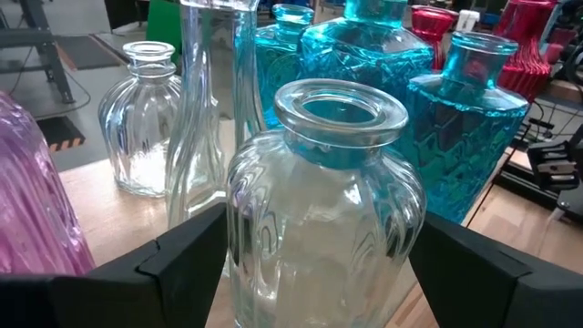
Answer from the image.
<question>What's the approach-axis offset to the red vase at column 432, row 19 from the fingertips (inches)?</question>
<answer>About 6.3 in.</answer>
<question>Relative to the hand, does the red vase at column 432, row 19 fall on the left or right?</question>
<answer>Right.</answer>
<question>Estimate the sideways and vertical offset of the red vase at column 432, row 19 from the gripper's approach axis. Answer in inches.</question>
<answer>3.9 in right; 3.4 in up.</answer>
